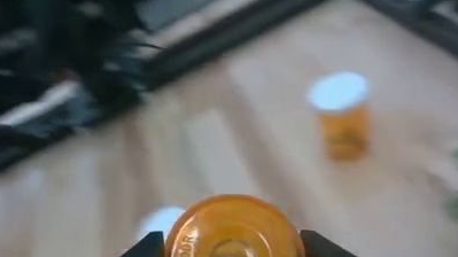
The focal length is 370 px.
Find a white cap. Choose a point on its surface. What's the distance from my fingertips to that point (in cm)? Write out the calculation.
Where the fingertips would meet: at (233, 247), depth ≈ 10.9 cm
White cap: at (339, 92), depth ≈ 29.7 cm
Ahead = object depth − fingertip depth = 29.7 − 10.9 = 18.8 cm
Right of the fingertips ≈ 10.2 cm
Down from the fingertips ≈ -9.2 cm
Straight-line distance = √(ahead² + right² + down²) = √(18.8² + 10.2² + (-9.2)²) = 23.3 cm
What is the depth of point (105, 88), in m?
0.528
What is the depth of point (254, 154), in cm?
38.5
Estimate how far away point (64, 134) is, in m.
0.566
